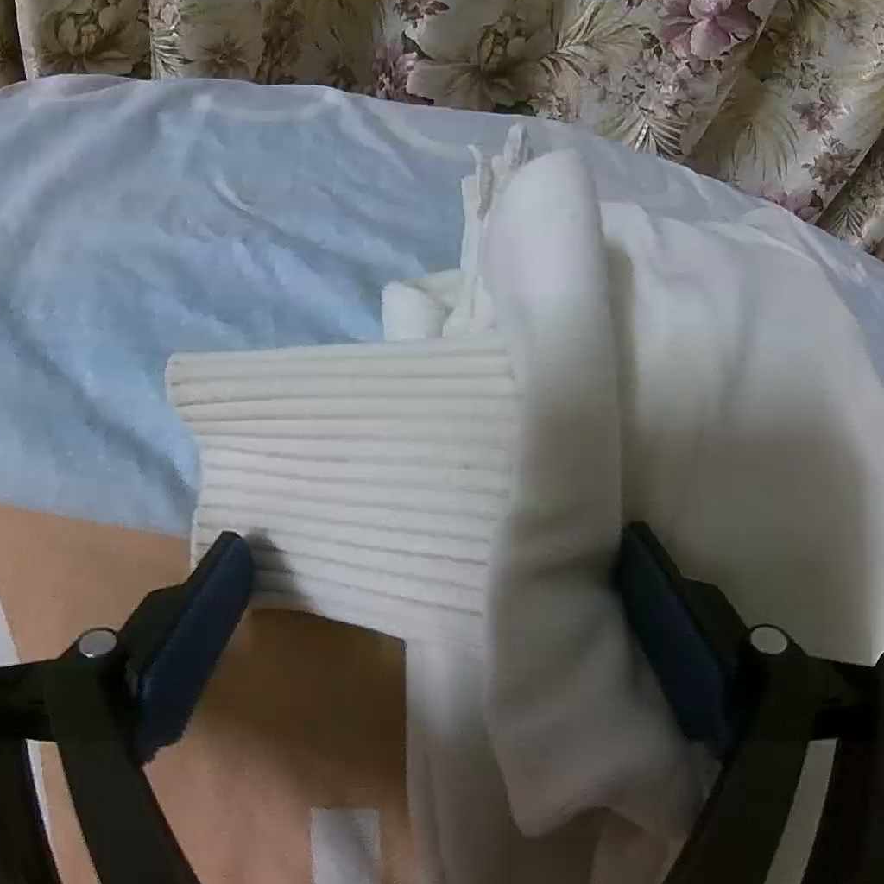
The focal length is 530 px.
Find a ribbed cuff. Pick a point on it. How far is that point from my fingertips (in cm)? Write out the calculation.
Where the fingertips would meet: pixel (428, 527), depth ~ 13.1 cm
Ribbed cuff: pixel (363, 467), depth ~ 10.9 cm
Forward = object depth - fingertip depth = 10.9 - 13.1 = -2.2 cm
Right of the fingertips ~ -1.3 cm
Down from the fingertips ~ -1.9 cm
Total distance = sqrt(forward**2 + right**2 + down**2) = sqrt((-2.2)**2 + (-1.3)**2 + (-1.9)**2) = 3.2 cm
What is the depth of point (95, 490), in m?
0.119
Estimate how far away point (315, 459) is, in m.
0.111
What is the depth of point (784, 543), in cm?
10.5
